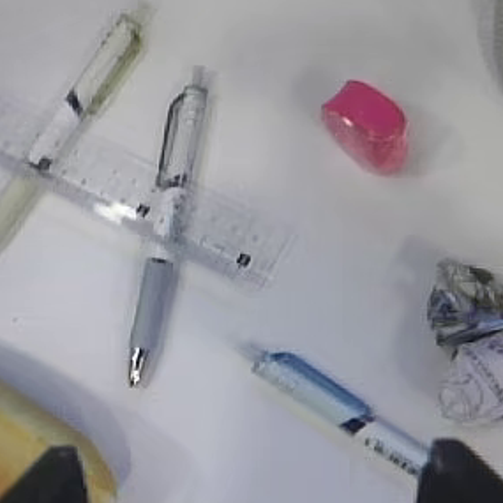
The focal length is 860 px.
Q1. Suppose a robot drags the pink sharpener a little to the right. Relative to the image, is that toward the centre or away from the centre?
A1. Away from the centre.

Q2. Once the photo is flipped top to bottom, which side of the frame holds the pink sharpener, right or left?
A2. Right.

